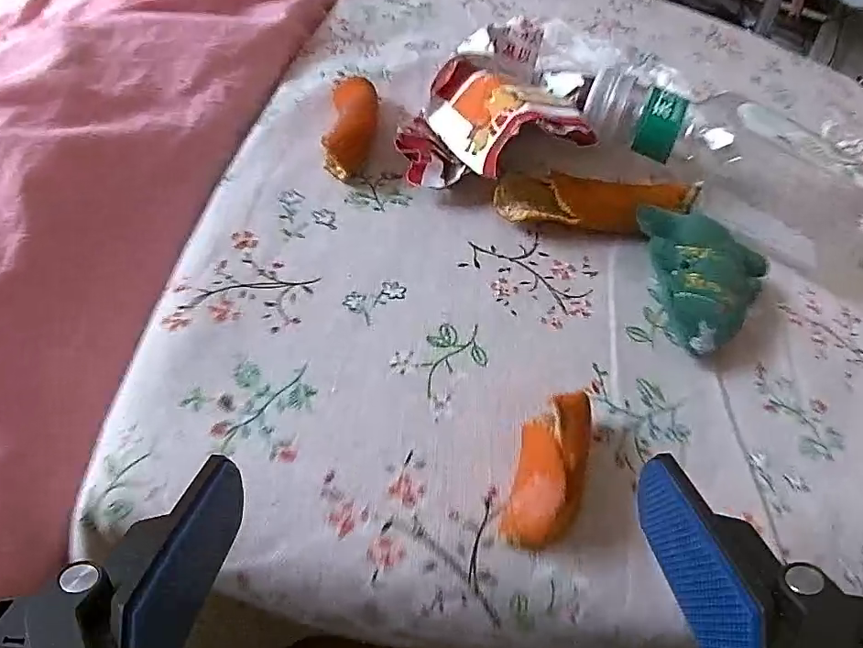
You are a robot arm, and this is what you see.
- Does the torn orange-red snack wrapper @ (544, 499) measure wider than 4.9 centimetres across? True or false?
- false
